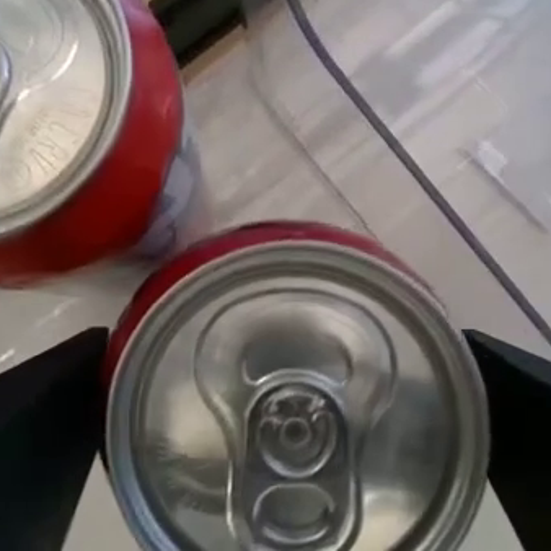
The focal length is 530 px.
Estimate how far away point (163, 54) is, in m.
0.092
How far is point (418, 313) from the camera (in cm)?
8.0
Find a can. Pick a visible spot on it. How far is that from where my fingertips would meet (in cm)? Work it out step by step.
Where the fingertips would meet: pixel (267, 355), depth ≈ 11.0 cm
Can: pixel (299, 413), depth ≈ 7.9 cm
Ahead = object depth - fingertip depth = 7.9 - 11.0 = -3.1 cm
Right of the fingertips ≈ 0.2 cm
Down from the fingertips ≈ 0.3 cm
Distance = √(ahead² + right² + down²) = √((-3.1)² + 0.2² + 0.3²) = 3.1 cm
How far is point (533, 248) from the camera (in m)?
0.196
